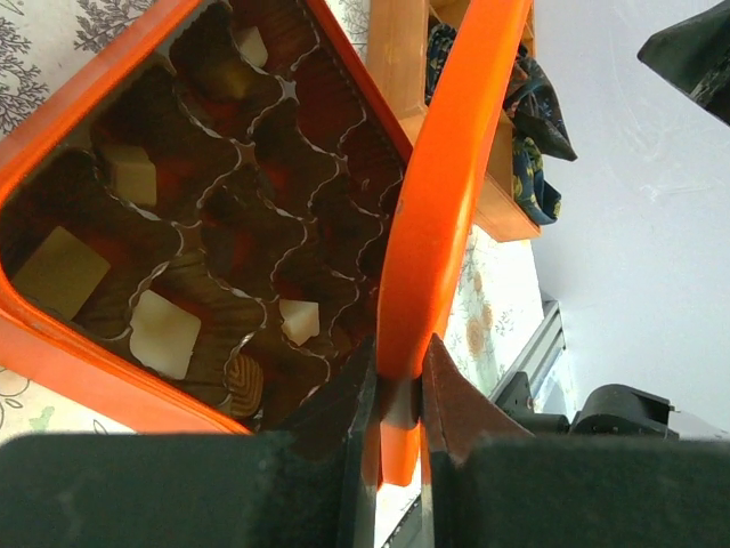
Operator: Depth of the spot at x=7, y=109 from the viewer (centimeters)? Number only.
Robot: 17.5
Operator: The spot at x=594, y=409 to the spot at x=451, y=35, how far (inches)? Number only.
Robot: 12.7
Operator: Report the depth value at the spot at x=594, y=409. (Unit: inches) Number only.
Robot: 15.6
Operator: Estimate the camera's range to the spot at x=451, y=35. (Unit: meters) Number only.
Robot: 0.358
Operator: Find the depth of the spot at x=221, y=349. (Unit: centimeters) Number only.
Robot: 19.1
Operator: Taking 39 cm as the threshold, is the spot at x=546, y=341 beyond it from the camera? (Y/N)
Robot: Y
